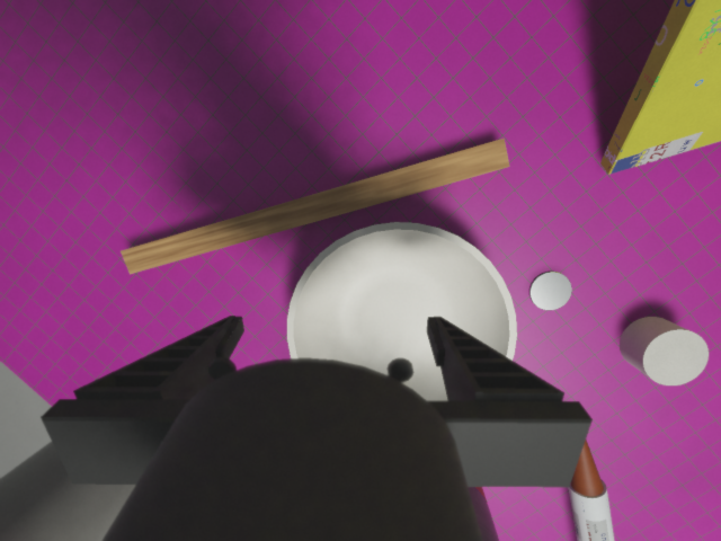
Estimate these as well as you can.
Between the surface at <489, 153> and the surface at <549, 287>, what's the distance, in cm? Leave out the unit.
7.0
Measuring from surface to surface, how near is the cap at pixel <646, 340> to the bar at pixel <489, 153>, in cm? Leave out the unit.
9.9
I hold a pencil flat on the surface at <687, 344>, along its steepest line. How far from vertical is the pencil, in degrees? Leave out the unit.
90
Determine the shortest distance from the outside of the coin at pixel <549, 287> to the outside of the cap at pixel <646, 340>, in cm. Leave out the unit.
3.2
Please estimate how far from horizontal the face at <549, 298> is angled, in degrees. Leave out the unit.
0
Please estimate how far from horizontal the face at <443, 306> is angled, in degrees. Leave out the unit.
1
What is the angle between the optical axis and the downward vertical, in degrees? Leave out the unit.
13
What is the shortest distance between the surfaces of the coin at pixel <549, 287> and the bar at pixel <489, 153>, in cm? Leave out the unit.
5.4
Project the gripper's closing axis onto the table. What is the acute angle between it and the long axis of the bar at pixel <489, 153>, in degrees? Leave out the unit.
16
